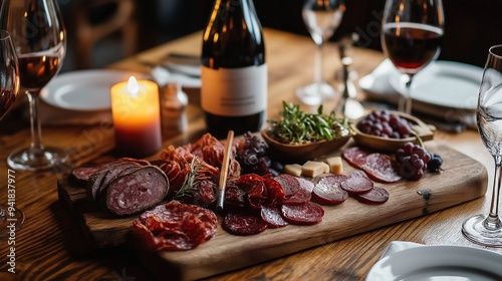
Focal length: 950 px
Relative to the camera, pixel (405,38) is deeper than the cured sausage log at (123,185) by 0.7 feet.
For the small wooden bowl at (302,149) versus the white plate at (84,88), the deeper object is the white plate.
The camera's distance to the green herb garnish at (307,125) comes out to 4.3 feet.
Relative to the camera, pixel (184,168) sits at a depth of 4.0 feet.
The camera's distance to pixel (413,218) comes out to 3.9 feet.
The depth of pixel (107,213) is 3.8 feet.
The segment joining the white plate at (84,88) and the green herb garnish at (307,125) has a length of 1.4 feet.
